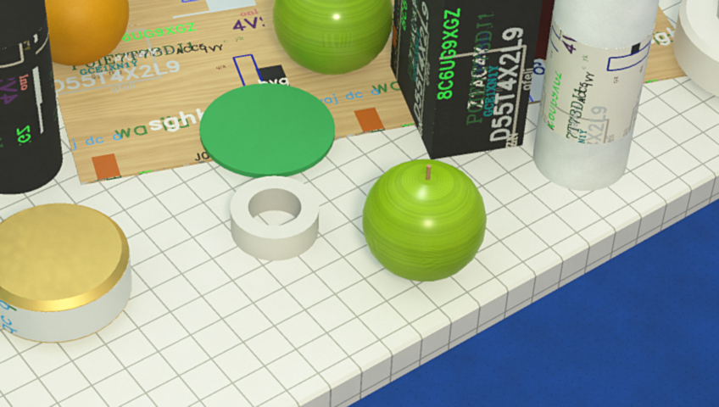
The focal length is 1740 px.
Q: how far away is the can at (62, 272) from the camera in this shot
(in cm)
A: 97.6
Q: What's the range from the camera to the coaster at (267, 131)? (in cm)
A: 110.9
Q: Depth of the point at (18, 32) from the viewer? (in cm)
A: 98.7
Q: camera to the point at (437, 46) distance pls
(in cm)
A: 104.2
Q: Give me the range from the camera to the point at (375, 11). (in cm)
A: 111.5
